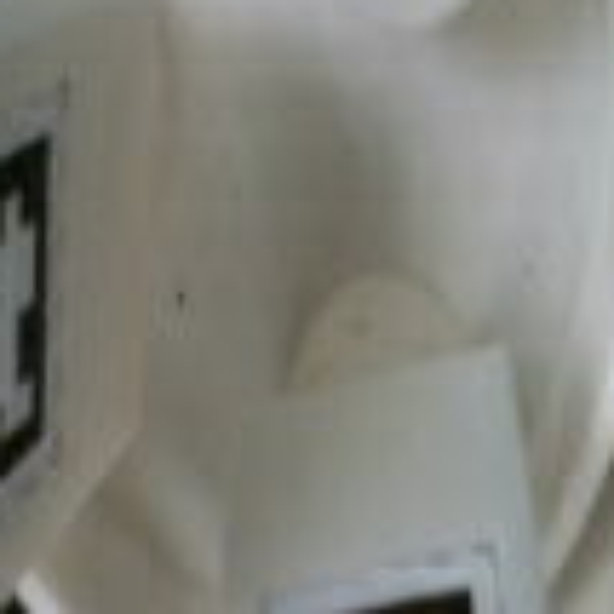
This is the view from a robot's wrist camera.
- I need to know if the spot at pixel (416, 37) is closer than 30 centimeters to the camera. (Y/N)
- Y.
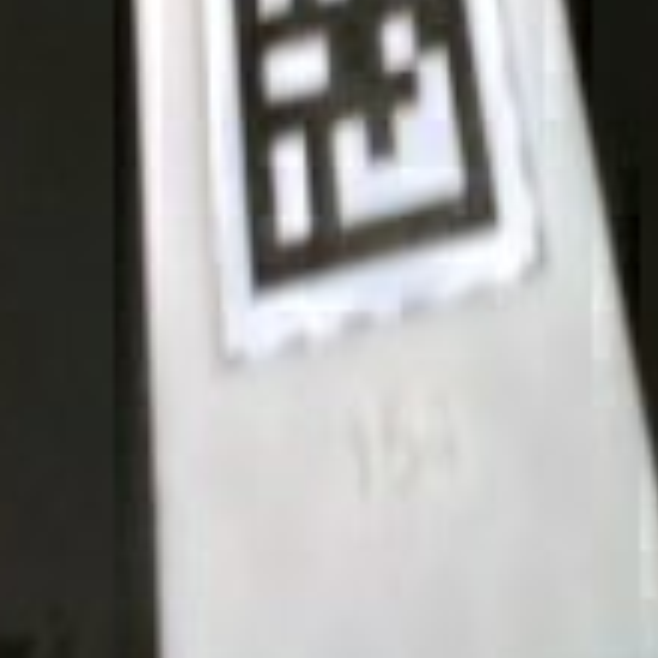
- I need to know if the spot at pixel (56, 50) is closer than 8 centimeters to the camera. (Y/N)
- N.
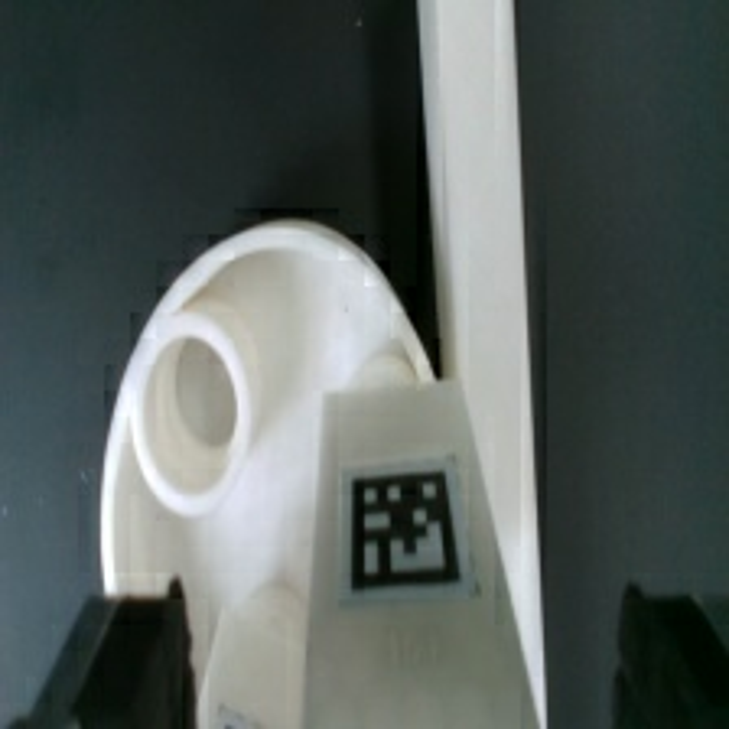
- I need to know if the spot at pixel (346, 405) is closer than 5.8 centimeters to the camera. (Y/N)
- N.
